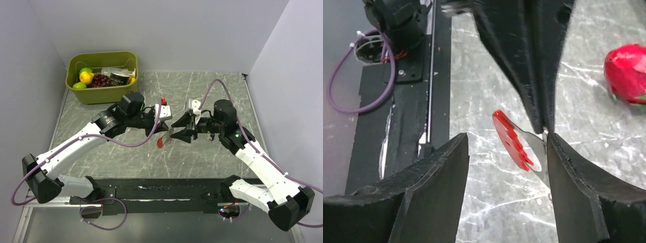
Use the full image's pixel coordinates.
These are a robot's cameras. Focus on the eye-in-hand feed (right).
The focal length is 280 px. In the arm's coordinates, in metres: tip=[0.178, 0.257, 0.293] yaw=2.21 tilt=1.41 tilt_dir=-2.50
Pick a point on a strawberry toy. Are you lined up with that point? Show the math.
Strawberry toy: at (638, 74)
Going straight down, the gripper lands at: (515, 219)
Error right in the picture ≈ 0.186 m
Error up in the picture ≈ 0.191 m
Picture right, in the arm's axes = (cos(yaw), sin(yaw)) = (cos(2.21), sin(2.21)) = (-0.597, 0.803)
Picture up, in the arm's axes = (-sin(yaw), cos(yaw)) = (-0.803, -0.597)
Move = error right × picture right + error up × picture up = 0.186 × (-0.597, 0.803) + 0.191 × (-0.803, -0.597) = (-0.264, 0.035) m
Goal = tip + move = (0.178, 0.257) + (-0.264, 0.035) = (-0.086, 0.292) m
Distance to move = √((-0.264)² + 0.035²) = 0.266 m
Lined up (within 0.02 m)? 0.266 ≥ 0.02, so no
